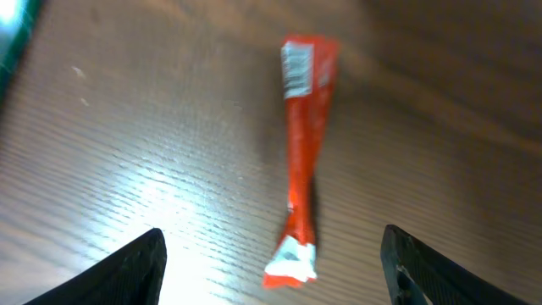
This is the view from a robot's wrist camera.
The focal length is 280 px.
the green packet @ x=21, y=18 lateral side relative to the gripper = left
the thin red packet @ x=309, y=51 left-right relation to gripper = right
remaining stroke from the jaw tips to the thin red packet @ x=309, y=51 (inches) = 4
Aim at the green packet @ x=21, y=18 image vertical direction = up
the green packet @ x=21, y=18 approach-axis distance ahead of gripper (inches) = 4
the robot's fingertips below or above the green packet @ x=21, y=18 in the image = below
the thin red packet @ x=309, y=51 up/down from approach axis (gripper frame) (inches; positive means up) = 2
